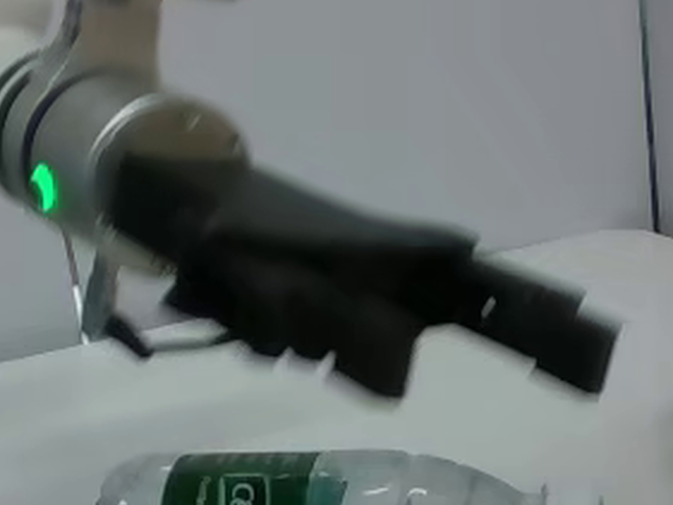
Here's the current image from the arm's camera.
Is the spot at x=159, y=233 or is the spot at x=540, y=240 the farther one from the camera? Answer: spot at x=540, y=240
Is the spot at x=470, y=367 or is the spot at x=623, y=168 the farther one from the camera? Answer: spot at x=623, y=168
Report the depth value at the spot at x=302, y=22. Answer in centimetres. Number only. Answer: 93.2
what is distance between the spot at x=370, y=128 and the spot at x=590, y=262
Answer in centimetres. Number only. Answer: 16.7
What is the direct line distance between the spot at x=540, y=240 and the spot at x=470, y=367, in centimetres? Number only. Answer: 26.0
